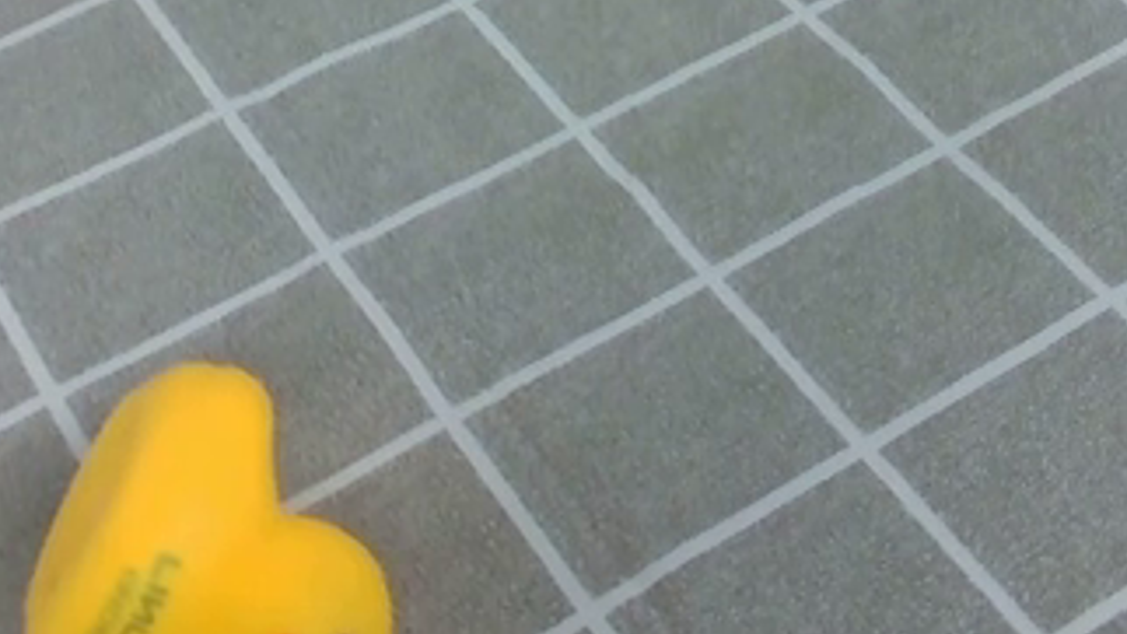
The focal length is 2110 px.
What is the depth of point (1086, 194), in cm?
34.9
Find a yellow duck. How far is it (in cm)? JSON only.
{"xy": [180, 586], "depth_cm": 26.2}
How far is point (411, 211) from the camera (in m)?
0.353
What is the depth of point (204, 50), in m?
0.386
